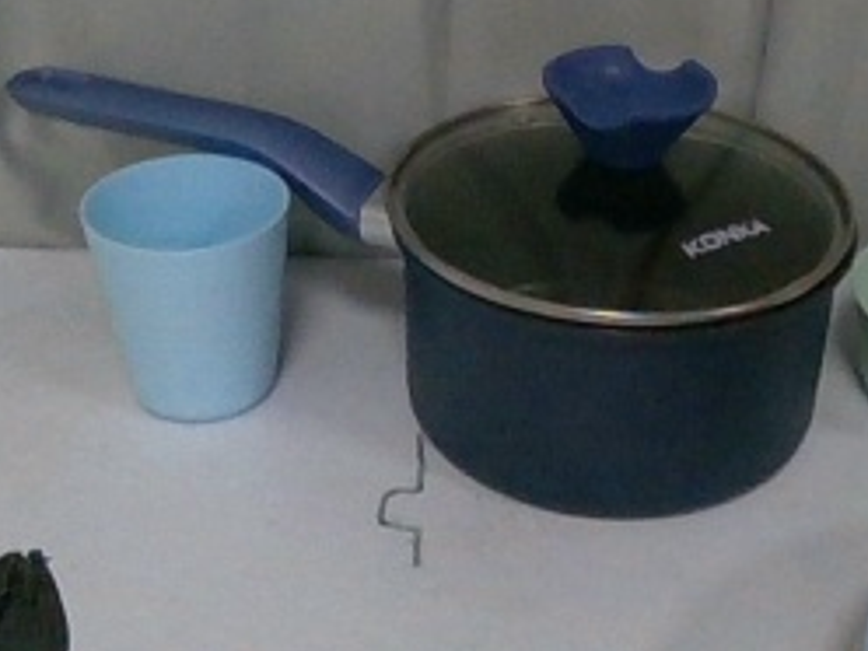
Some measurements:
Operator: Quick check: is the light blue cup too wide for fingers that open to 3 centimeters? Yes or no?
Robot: yes
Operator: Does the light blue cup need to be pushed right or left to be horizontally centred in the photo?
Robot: right
